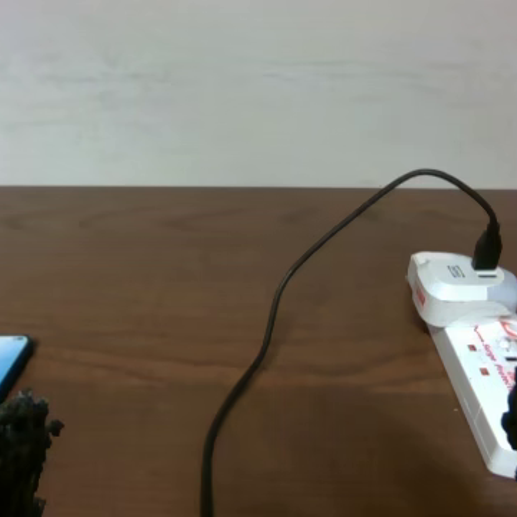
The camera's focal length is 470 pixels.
how far till the fingertips are even with the white adaptor seen at (466, 299)
In mm, please.

213

How far laterally do the gripper fingers have to travel to be aligned with the white adaptor seen at (466, 299) in mm? Use signs: + is left.

-144

